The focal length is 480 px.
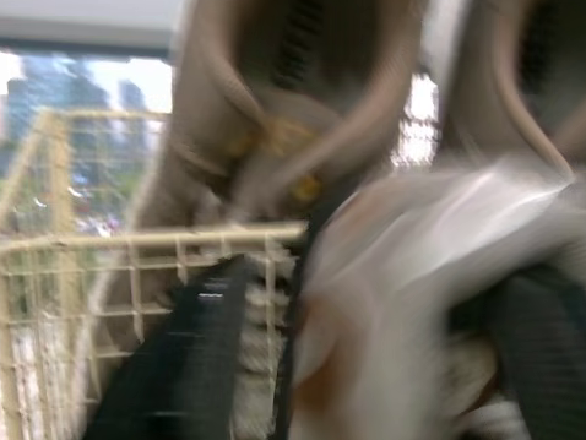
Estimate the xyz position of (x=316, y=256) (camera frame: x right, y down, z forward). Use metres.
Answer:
(0.006, 0.008, 0.109)

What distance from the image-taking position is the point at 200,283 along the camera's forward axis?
0.088 m

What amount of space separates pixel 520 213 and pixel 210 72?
8.7cm

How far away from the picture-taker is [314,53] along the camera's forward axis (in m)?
0.152

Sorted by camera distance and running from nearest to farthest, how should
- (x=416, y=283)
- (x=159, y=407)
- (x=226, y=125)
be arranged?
(x=159, y=407) < (x=416, y=283) < (x=226, y=125)

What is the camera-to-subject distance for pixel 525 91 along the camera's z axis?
0.532 feet

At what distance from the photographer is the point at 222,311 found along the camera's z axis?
0.081m

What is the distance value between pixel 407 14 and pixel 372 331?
99 millimetres

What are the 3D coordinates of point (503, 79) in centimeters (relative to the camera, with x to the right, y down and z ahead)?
(6.7, -4.5, 15.0)

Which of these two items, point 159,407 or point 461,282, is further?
point 461,282

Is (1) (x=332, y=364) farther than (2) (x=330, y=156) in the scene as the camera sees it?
No

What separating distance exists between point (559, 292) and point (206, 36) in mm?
106

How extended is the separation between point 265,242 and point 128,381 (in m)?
0.075

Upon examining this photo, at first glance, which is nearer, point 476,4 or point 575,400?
point 575,400

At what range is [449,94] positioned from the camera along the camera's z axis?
6.42 inches

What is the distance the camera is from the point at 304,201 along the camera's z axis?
142mm

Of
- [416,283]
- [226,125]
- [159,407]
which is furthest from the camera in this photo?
[226,125]

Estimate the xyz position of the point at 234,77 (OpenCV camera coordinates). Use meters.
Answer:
(-0.015, -0.038, 0.133)

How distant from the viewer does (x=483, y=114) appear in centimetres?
15.4

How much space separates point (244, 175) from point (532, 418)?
0.098 m

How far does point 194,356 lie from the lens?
0.069 m

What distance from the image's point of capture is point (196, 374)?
6.7 cm

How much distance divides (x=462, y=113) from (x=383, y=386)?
104 mm
